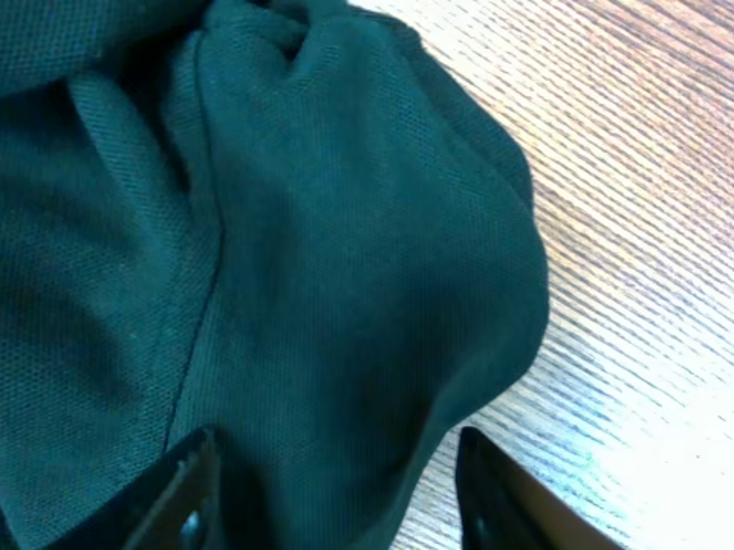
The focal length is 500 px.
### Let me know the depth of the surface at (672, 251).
around 134 millimeters

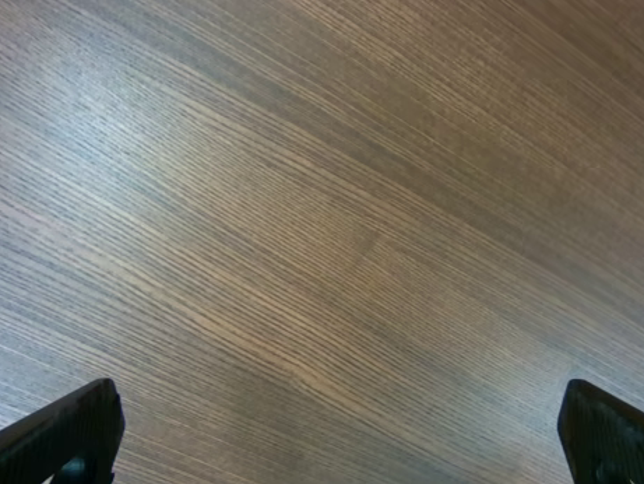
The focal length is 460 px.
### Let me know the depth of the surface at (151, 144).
around 243 millimeters

